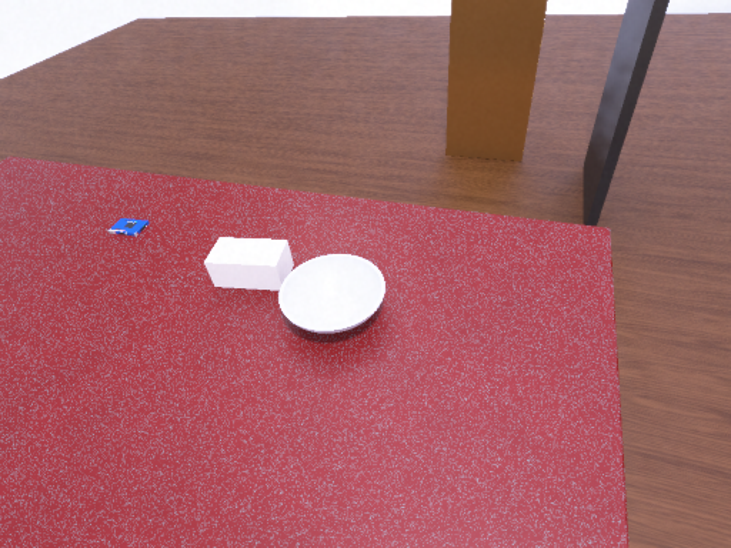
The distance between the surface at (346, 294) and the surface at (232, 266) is 0.146 m.
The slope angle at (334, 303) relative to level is 0 deg.
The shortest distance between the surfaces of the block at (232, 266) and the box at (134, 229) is 0.179 m.
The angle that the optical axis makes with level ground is 43 deg.
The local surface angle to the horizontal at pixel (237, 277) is 90 deg.
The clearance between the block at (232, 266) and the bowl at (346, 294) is 0.017 m.
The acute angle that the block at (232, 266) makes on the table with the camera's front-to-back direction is 76 deg.
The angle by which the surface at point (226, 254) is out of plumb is 89 deg.
